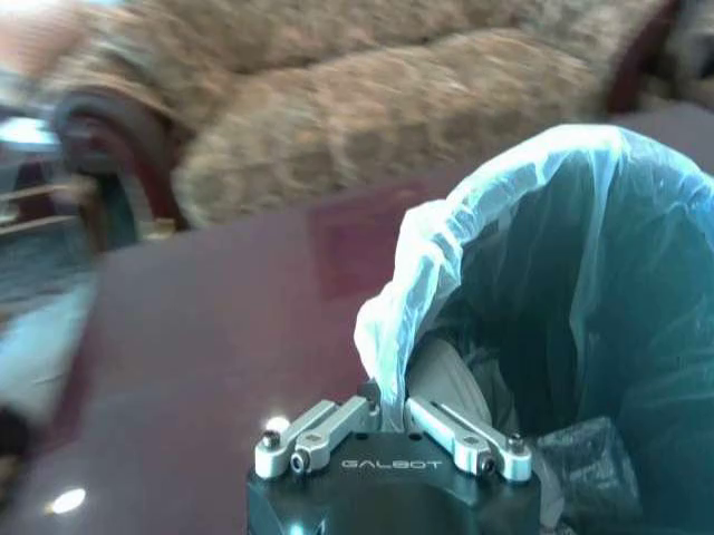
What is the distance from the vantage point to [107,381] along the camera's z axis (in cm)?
63.1

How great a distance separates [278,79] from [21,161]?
90.3 centimetres

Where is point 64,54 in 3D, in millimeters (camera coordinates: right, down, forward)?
(-1101, -597, 1337)

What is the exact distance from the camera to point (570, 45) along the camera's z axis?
1.51 meters

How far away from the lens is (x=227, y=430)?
55.2 centimetres

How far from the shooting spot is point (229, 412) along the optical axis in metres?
0.57

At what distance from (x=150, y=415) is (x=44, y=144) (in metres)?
1.05

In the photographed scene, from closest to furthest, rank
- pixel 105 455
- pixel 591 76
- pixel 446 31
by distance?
pixel 105 455 < pixel 591 76 < pixel 446 31

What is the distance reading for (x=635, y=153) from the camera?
0.22 meters

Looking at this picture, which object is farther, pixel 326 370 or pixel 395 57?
pixel 395 57

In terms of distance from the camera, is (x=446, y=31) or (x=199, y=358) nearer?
(x=199, y=358)

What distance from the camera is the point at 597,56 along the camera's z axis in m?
1.40

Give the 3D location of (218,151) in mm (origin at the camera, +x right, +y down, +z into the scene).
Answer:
(-484, -299, 1220)

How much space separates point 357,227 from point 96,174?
3.081 feet

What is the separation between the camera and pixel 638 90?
1.51 metres

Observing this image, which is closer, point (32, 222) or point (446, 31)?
point (32, 222)

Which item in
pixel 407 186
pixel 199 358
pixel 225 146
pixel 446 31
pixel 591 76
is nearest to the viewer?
pixel 199 358

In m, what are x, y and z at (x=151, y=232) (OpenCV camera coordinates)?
(-0.742, -0.098, 1.273)

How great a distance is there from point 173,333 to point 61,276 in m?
1.35

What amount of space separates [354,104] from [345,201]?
53.7 cm

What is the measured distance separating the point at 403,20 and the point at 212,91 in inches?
35.05

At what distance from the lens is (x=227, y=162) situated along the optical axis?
121.1 centimetres

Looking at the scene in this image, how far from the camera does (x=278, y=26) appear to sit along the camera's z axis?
1559 millimetres
